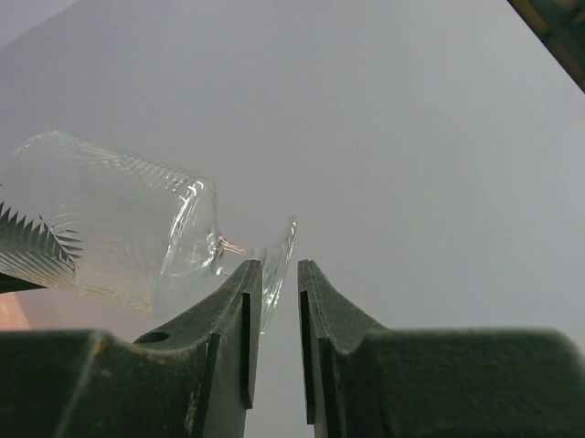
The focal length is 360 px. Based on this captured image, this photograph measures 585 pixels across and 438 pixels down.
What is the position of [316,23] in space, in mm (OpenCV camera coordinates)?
(39, -360, 647)

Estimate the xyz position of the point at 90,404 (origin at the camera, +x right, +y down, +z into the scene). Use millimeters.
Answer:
(-20, 18, 35)

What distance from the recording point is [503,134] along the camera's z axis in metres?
0.59

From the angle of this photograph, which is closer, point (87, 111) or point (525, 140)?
point (525, 140)

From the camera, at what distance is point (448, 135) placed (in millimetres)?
602

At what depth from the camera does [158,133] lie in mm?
639

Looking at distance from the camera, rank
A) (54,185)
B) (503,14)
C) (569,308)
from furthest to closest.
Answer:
(503,14) → (569,308) → (54,185)

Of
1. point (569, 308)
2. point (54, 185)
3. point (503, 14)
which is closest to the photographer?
point (54, 185)

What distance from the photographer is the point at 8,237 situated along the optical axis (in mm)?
129

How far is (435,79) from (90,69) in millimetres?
624

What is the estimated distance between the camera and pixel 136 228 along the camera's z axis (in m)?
0.14

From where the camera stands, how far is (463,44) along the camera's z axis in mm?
619

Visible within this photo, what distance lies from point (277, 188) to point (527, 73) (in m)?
0.47

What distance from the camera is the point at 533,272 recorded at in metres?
0.56

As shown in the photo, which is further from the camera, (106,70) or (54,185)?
(106,70)

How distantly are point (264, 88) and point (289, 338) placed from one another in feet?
1.43

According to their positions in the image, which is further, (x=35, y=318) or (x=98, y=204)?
(x=35, y=318)

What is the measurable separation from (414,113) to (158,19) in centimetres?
50.7

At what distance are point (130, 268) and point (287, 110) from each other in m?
0.54

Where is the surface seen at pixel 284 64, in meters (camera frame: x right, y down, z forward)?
(-0.018, -0.281, 0.641)

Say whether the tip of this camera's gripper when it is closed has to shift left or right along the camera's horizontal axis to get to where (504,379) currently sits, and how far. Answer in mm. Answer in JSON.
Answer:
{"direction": "right", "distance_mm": 24}

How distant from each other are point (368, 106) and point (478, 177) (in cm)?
21.9

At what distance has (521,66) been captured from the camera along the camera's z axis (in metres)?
0.61

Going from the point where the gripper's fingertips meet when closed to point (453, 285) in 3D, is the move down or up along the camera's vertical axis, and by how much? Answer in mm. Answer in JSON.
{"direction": "down", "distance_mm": 84}

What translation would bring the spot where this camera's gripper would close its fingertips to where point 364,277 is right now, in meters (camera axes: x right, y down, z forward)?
(0.119, 0.073, 0.436)

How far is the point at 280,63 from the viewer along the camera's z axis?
0.64 metres

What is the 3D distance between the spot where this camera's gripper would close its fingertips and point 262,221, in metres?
0.46
